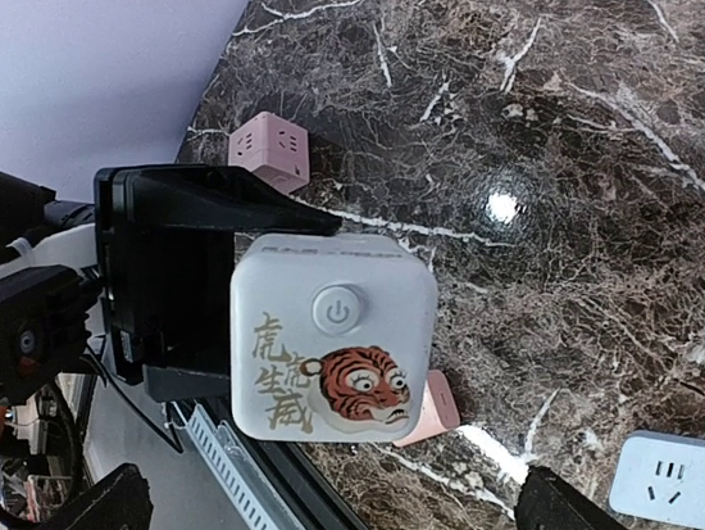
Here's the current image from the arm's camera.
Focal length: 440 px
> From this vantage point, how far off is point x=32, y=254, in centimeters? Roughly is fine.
~14 centimeters
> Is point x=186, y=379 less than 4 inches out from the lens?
No
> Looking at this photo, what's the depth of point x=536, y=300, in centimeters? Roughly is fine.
~26 centimeters
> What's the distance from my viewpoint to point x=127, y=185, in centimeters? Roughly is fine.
~15 centimeters
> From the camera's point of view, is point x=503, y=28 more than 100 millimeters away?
Yes
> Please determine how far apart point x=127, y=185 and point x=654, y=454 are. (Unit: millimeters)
~275 millimeters
